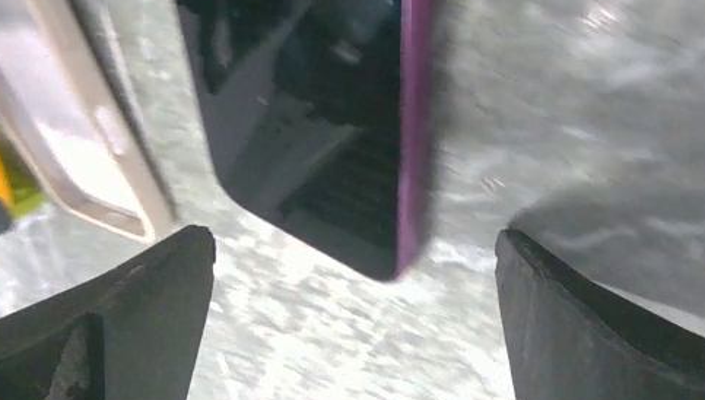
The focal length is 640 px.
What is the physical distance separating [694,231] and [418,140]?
6.0cm

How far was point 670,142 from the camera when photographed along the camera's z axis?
11.2 centimetres

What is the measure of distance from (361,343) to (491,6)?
0.139 metres

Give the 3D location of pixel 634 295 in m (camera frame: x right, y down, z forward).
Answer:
(0.062, 0.021, 0.139)

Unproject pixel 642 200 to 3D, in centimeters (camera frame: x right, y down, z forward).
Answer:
(5.7, 0.0, 12.3)

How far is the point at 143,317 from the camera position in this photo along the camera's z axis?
0.358 ft

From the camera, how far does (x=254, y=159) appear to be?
7.07 inches

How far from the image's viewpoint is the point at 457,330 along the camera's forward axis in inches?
7.31

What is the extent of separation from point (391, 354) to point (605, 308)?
13.0 cm

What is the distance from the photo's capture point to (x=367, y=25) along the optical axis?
0.127 m

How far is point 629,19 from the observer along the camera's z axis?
10.3 centimetres

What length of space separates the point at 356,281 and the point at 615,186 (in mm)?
96

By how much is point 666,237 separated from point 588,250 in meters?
0.018

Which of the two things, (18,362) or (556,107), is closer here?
(18,362)

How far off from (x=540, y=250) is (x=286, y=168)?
7.7 centimetres

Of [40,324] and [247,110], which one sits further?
[247,110]

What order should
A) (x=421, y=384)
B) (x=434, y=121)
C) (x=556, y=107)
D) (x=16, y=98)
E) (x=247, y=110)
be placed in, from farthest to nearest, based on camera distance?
(x=16, y=98) → (x=421, y=384) → (x=247, y=110) → (x=434, y=121) → (x=556, y=107)

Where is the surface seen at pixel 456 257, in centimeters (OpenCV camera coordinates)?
(2.7, 1.5, 16.6)

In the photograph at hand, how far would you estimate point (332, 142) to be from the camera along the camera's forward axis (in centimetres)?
15.6

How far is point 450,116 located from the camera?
0.139m

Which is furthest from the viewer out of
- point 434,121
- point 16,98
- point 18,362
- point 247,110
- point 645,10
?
point 16,98

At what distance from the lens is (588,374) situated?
0.274ft
